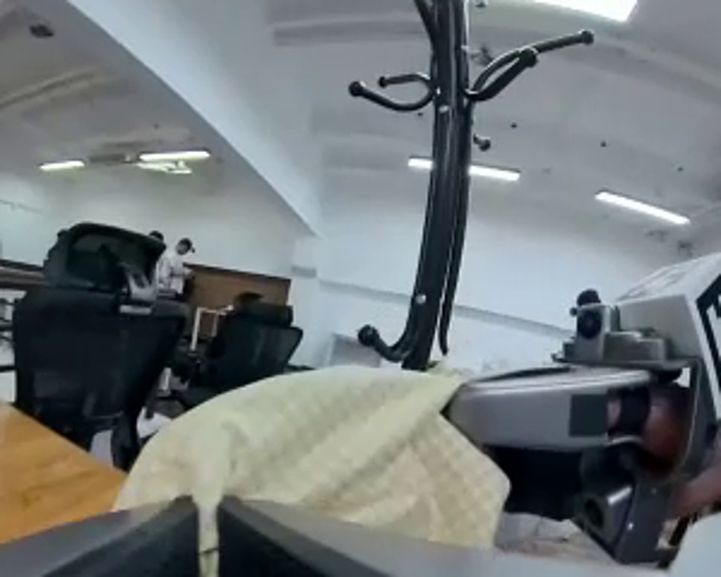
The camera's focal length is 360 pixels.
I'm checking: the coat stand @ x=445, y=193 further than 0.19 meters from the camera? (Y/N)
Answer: Y
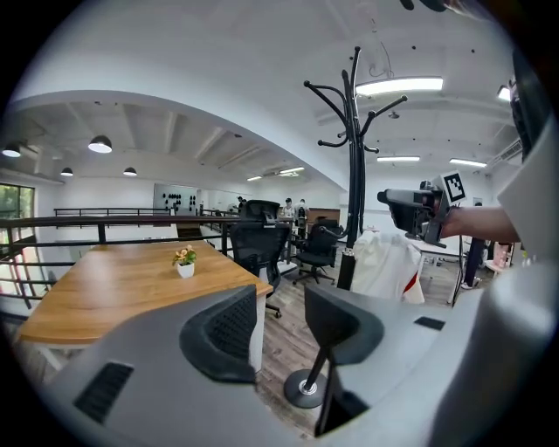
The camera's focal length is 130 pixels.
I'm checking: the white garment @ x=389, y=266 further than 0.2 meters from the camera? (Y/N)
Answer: Y
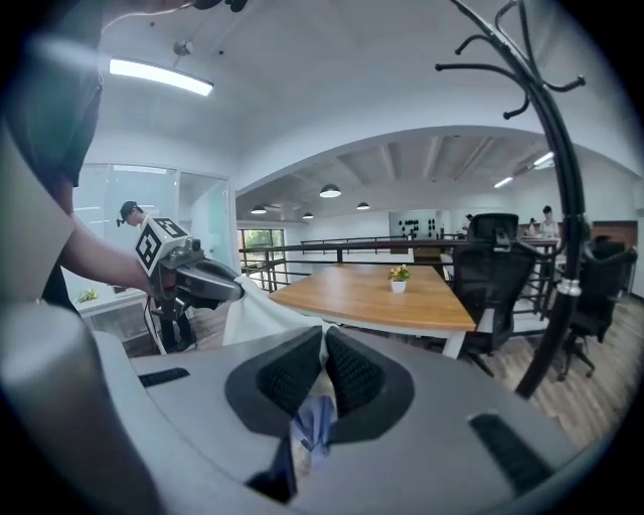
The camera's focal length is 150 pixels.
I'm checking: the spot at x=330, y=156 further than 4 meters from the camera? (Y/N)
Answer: N
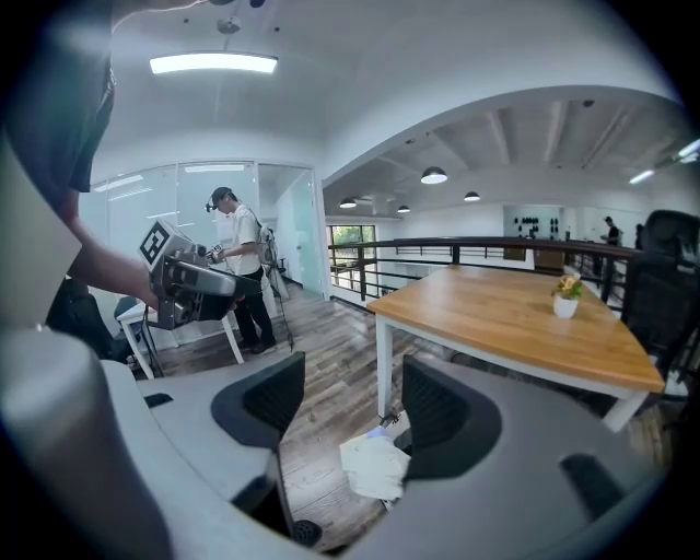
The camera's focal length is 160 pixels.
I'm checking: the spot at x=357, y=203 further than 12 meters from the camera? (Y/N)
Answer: N
